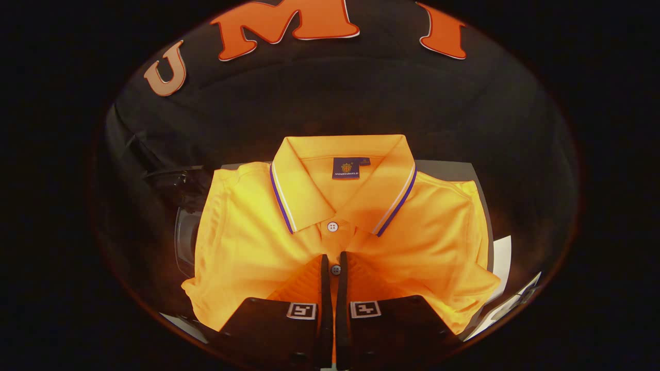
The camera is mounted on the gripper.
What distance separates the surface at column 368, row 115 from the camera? The distance between the lens and the surface at column 368, row 115 is 19.6 inches.
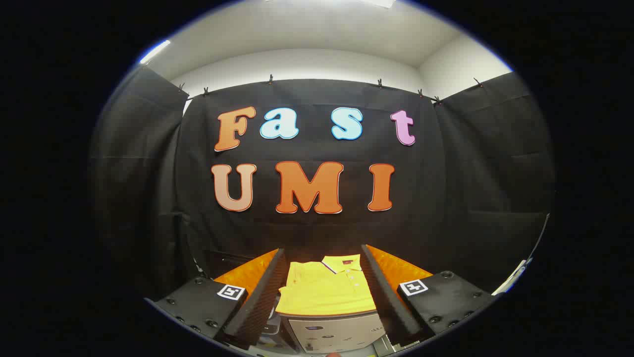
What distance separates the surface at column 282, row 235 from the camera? The distance between the lens and the surface at column 282, row 235 is 34.7 inches.
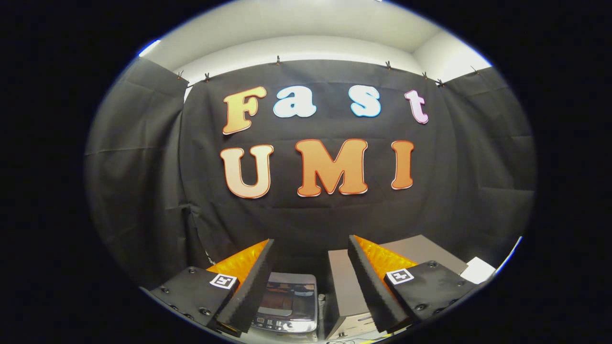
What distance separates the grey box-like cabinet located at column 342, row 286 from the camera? The distance between the lens and the grey box-like cabinet located at column 342, row 286 is 11.9 inches.
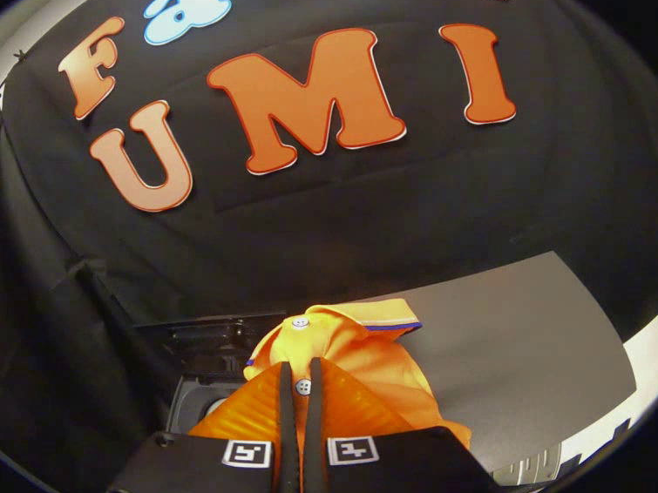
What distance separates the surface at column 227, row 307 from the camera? The distance between the lens and the surface at column 227, row 307 is 35.7 inches.
